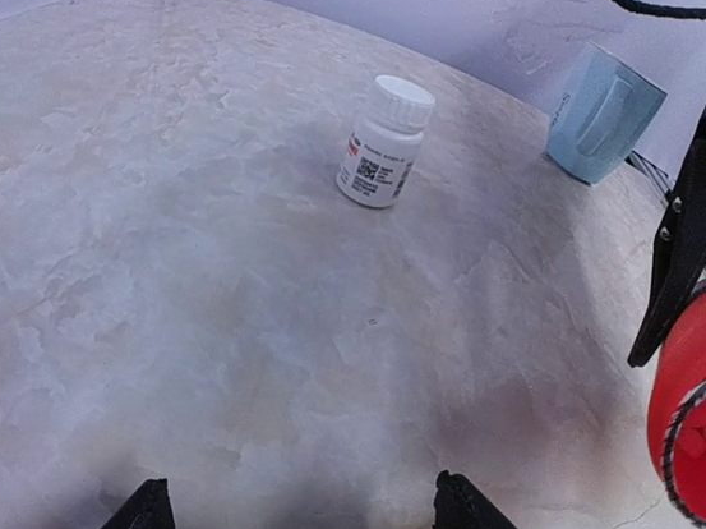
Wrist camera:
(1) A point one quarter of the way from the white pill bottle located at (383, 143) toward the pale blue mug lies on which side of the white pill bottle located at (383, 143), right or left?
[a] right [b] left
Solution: a
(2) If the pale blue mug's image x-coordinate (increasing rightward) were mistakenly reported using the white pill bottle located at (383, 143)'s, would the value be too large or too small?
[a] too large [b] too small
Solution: b
